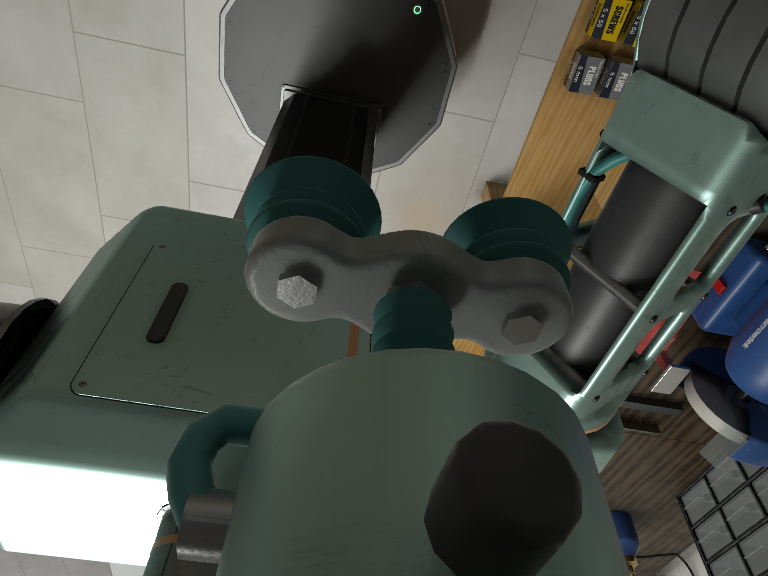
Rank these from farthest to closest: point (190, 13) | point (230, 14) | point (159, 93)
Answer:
1. point (159, 93)
2. point (190, 13)
3. point (230, 14)

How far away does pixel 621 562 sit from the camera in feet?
0.196

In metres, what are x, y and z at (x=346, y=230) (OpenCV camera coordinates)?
(-0.008, -0.012, 0.115)

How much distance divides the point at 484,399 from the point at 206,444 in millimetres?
41

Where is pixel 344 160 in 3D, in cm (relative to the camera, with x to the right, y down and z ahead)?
(-7.9, -25.6, 109.1)

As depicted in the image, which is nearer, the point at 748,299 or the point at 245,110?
the point at 748,299

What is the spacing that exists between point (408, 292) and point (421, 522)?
5.8cm

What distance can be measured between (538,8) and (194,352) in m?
1.382

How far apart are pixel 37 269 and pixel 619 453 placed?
2.029 m

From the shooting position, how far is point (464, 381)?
0.065 m

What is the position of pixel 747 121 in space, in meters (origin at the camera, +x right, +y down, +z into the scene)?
(0.154, -0.070, 0.230)

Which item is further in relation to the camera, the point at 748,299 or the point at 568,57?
the point at 568,57

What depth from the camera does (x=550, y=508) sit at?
43mm

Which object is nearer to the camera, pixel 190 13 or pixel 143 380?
pixel 143 380

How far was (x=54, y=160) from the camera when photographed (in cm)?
172.7

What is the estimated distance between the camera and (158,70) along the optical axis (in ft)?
5.045

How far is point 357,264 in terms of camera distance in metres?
0.108

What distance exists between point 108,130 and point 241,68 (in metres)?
0.632

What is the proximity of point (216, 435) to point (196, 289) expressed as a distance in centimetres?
39.8

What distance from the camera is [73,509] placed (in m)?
0.387

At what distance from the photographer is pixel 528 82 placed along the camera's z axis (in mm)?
1534

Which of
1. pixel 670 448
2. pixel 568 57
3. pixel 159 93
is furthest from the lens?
pixel 159 93

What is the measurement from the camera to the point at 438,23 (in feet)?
3.956
